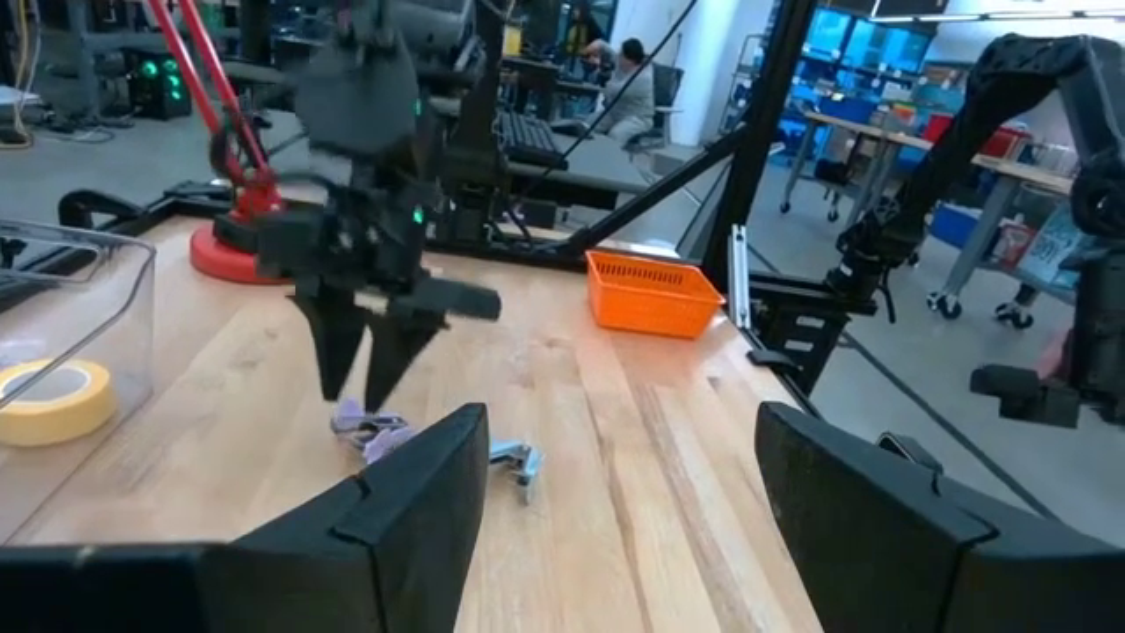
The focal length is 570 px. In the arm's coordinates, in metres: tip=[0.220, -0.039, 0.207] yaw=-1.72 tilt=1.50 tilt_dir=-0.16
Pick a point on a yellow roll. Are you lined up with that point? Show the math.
Yellow roll: at (67, 405)
Spot straight below the gripper: below the image
Gap right in the image ≈ -0.292 m
Gap up in the image ≈ 0.204 m
Image right, in the arm's axes = (cos(yaw), sin(yaw)) = (cos(-1.72), sin(-1.72)) = (-0.149, -0.989)
Image up, in the arm's axes = (-sin(yaw), cos(yaw)) = (0.989, -0.149)
Move = gap right × image right + gap up × image up = -0.292 × (-0.149, -0.989) + 0.204 × (0.989, -0.149) = (0.245, 0.258) m
Goal = tip + move = (0.220, -0.039) + (0.245, 0.258) = (0.465, 0.219) m
Length of the move = √(0.245² + 0.258²) = 0.356 m
Lined up (within 0.02 m)? 0.356 ≥ 0.02, so no
